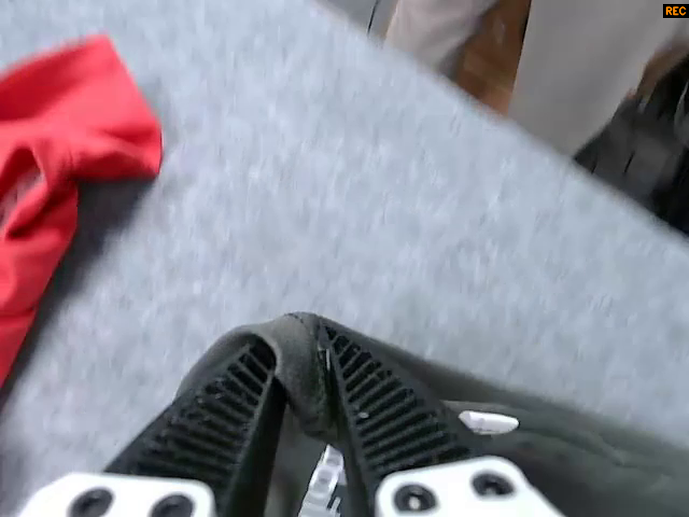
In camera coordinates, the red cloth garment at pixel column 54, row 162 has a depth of 24.6 centimeters.
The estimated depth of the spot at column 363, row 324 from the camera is 27.0 centimeters.
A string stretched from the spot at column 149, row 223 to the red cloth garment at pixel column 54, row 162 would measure 5.5 centimeters.
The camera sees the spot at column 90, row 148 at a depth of 25.5 centimeters.
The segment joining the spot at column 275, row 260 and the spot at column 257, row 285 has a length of 1.8 centimeters.
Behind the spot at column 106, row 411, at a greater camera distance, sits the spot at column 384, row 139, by 6.0 centimeters.
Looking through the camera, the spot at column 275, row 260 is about 27.7 centimeters away.
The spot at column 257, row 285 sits 27.2 centimeters from the camera.
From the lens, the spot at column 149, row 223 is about 27.7 centimeters away.
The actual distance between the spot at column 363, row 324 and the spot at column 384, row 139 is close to 11.7 centimeters.
